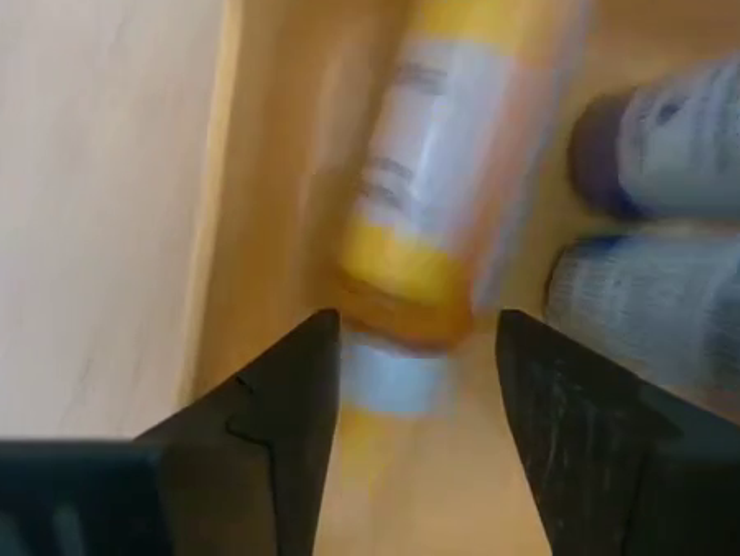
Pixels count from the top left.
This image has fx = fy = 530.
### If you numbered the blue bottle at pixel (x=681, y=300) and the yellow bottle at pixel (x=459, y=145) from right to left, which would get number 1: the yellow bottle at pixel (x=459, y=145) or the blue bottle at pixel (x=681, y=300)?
The blue bottle

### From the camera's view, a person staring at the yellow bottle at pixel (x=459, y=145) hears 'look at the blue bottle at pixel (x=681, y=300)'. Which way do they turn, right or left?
Right

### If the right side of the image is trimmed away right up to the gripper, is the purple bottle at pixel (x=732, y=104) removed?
Yes

